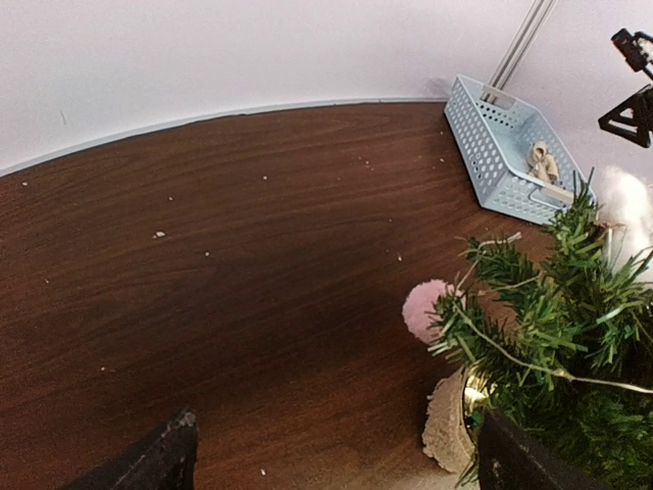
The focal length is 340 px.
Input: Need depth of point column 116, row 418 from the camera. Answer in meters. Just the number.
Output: 0.209
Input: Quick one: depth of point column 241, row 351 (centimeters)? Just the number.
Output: 27.0
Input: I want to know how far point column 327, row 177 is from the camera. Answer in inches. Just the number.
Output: 16.3
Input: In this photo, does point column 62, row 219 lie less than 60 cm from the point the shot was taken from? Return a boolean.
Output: true
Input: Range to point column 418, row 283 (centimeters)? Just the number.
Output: 35.6
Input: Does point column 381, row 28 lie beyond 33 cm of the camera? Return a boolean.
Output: true
